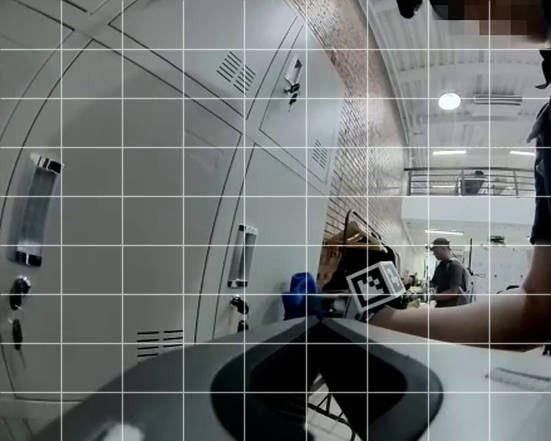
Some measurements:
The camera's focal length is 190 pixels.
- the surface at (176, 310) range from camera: 24 cm.
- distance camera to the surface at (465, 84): 243 cm.
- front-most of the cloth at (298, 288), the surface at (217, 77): The surface at (217, 77).
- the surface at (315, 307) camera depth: 34 cm.
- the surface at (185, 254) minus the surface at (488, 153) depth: -279 cm.
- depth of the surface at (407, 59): 280 cm.
